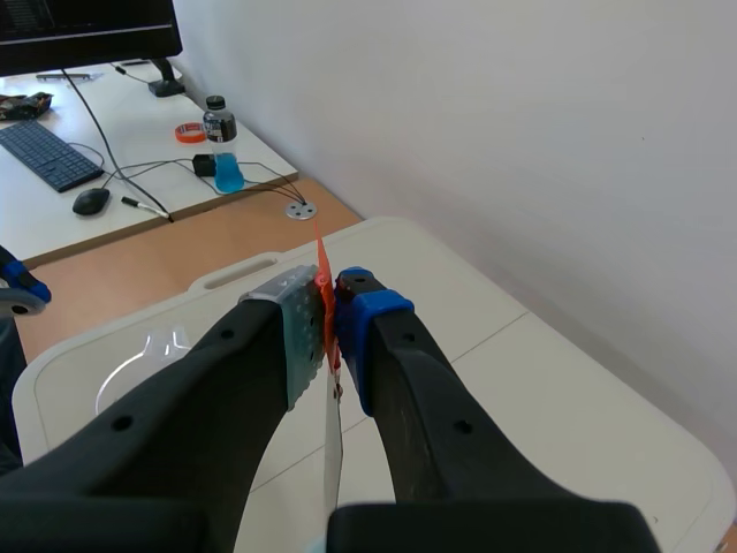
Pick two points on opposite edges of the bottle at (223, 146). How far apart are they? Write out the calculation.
True span ≈ 22.3 cm
Edges: (215, 96), (231, 191)
Span in pixels = √((231 − 215)² + (191 − 96)²) = 96 px
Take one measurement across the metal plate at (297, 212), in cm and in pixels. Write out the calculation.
True span ≈ 7.4 cm
Edges: (286, 210), (317, 210)
Span in pixels = 317 − 286 = 31 px
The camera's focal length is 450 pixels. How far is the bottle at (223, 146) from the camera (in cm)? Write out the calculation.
Distance = focal length × true span / span in pixels = 450 × 22.3 / 96 = 104.5 cm
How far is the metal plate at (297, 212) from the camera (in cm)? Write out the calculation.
Distance = focal length × true span / span in pixels = 450 × 7.4 / 31 = 107.4 cm
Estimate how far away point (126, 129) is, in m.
1.290
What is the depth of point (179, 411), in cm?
6.8
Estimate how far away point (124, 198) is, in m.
1.037
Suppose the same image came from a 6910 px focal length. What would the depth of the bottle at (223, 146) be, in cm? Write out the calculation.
Distance = focal length × true span / span in pixels = 6910 × 22.3 / 96 = 1605.1 cm
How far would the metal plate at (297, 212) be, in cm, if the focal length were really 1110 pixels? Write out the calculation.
Distance = focal length × true span / span in pixels = 1110 × 7.4 / 31 = 265.0 cm
